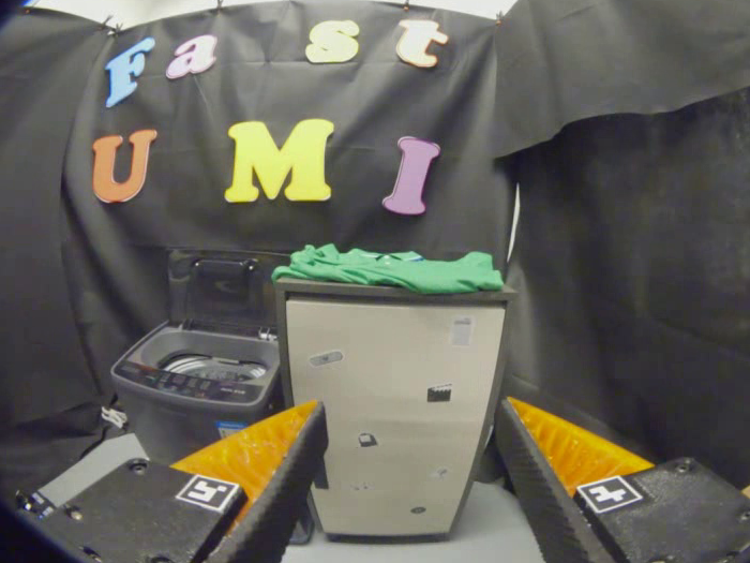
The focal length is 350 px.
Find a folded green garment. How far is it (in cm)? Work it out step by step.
Location: (390, 269)
Edge pixels: (290, 264), (501, 275)
Size in the image = √((501 − 290)² + (275 − 264)²) = 211 px
Real size ≈ 35.0 cm
Depth = focal length × real size ÷ size in the image = 350 × 35.0 ÷ 211 = 58.1 cm
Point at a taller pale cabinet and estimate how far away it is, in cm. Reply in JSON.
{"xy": [393, 417], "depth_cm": 57.9}
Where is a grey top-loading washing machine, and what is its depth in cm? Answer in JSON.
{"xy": [197, 385], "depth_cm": 57.0}
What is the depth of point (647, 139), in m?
0.553
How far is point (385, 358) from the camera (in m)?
0.550
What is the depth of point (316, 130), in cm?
103.0
